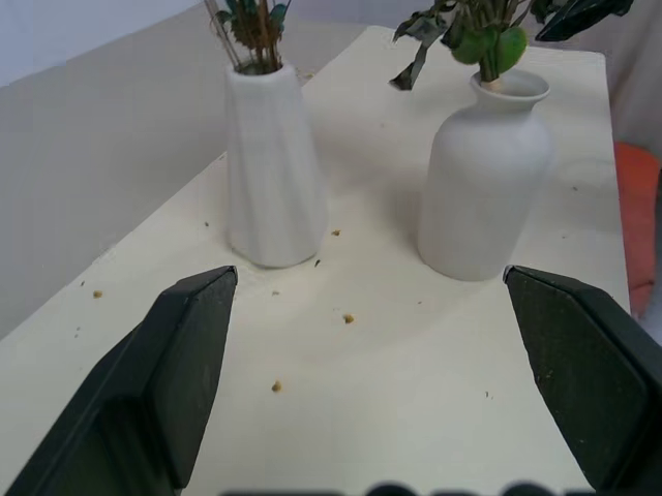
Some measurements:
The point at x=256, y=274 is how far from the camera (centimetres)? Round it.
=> 31cm
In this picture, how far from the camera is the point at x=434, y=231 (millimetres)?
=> 294mm
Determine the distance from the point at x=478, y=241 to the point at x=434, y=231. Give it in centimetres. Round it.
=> 3cm
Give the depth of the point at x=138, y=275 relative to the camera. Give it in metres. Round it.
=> 0.31m
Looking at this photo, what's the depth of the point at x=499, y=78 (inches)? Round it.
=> 10in
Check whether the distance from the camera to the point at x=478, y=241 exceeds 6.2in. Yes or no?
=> yes
